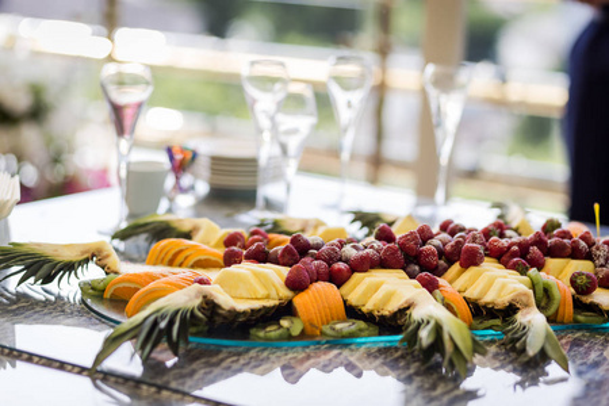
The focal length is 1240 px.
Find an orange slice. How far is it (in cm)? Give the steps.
Location: (159, 290)
Endpoints: (125, 309), (198, 272)
Apparent span = √((198 - 125)² + (309 - 272)²) = 82 px
Real span ≈ 7.8 cm
Depth = focal length · real span / apparent span = 1240 · 7.8 / 82 = 118.0 cm
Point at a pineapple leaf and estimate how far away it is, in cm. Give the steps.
Location: (157, 325)
Endpoints: (89, 370), (203, 295)
Apparent span = √((203 - 89)² + (370 - 295)²) = 136 px
Real span ≈ 12.0 cm
Depth = focal length · real span / apparent span = 1240 · 12.0 / 136 = 109.4 cm
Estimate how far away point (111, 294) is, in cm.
125.4
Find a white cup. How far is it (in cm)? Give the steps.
Location: (145, 187)
Endpoints: (137, 215), (152, 161)
Apparent span = √((152 - 137)² + (215 - 161)²) = 56 px
Real span ≈ 7.6 cm
Depth = focal length · real span / apparent span = 1240 · 7.6 / 56 = 168.3 cm
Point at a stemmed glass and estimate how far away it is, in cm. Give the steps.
Location: (125, 113)
Endpoints: (121, 226), (126, 64)
Apparent span = √((126 - 121)² + (226 - 64)²) = 162 px
Real span ≈ 19.9 cm
Depth = focal length · real span / apparent span = 1240 · 19.9 / 162 = 152.3 cm
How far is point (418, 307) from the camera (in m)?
1.143
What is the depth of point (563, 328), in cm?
124.3
